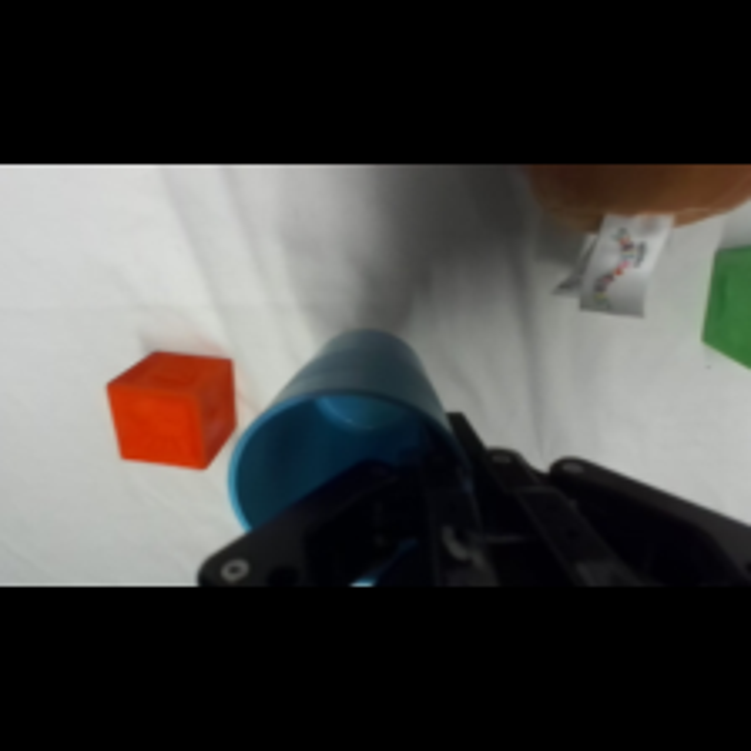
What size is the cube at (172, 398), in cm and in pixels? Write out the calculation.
True size ≈ 7.3 cm
Endpoints: (172, 353), (172, 464)
Size in pixels = 464 - 353 = 111 px
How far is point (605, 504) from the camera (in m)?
0.10
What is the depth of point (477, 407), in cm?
27.6
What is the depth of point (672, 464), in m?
0.28
